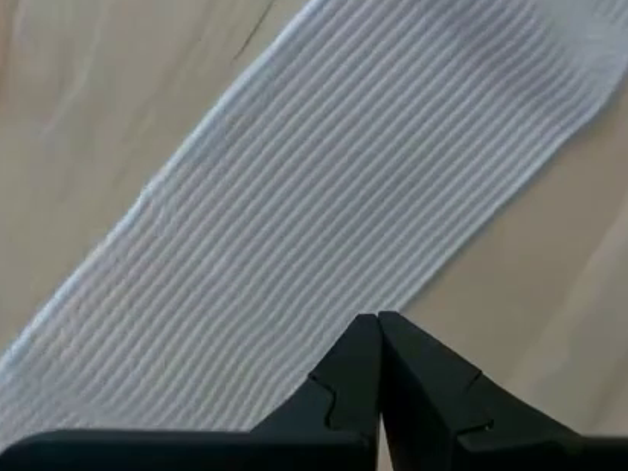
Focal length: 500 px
farthest of pixel (137, 16) and pixel (581, 313): Pixel (581, 313)
pixel (31, 93) to pixel (497, 156) straight line: 12.6 cm
pixel (137, 16) to pixel (581, 313) straight line: 15.1 cm
pixel (497, 156) distance to camera: 13.9 cm
depth reading for pixel (31, 93): 12.8 cm
real distance pixel (267, 287) to pixel (618, 154): 10.9 cm
pixel (267, 287) depth (from camera): 14.1 cm
pixel (485, 310) depth: 14.6 cm
